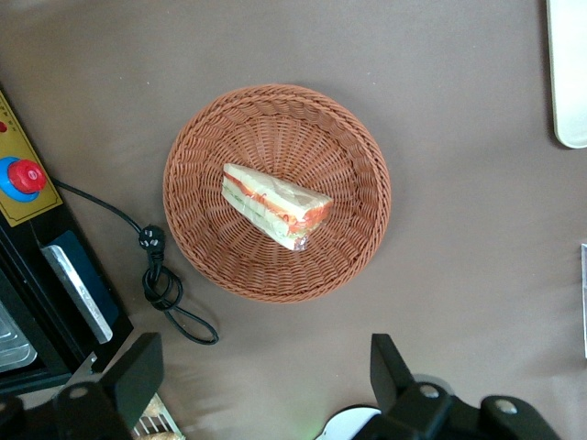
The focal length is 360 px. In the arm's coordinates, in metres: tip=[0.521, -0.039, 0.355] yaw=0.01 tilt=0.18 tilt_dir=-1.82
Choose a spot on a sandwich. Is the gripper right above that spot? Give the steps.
Sandwich: at (275, 203)
Going straight down, the gripper lands at: (294, 194)
Gap right in the picture ≈ -0.020 m
Gap up in the picture ≈ -0.008 m
Picture right, in the arm's axes = (cos(yaw), sin(yaw)) = (cos(0.01), sin(0.01)) = (1.000, 0.010)
Picture up, in the arm's axes = (-sin(yaw), cos(yaw)) = (-0.010, 1.000)
Move = gap right × picture right + gap up × picture up = -0.020 × (1.000, 0.010) + (-0.008) × (-0.010, 1.000) = (-0.020, -0.008) m
New position = tip + move = (0.521, -0.039) + (-0.020, -0.008) = (0.501, -0.047) m
Distance to move = √((-0.020)² + (-0.008)²) = 0.022 m
Lined up (within 0.02 m)? 0.022 ≥ 0.02, so no
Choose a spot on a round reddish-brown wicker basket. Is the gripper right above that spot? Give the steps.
Round reddish-brown wicker basket: at (197, 165)
Going straight down, the gripper lands at: (294, 194)
Gap right in the picture ≈ -0.131 m
Gap up in the picture ≈ 0.022 m
Picture right, in the arm's axes = (cos(yaw), sin(yaw)) = (cos(0.01), sin(0.01)) = (1.000, 0.010)
Picture up, in the arm's axes = (-sin(yaw), cos(yaw)) = (-0.010, 1.000)
Move = gap right × picture right + gap up × picture up = -0.131 × (1.000, 0.010) + 0.022 × (-0.010, 1.000) = (-0.131, 0.021) m
New position = tip + move = (0.521, -0.039) + (-0.131, 0.021) = (0.390, -0.018) m
Distance to move = √((-0.131)² + 0.021²) = 0.133 m
Lined up (within 0.02 m)? 0.133 ≥ 0.02, so no
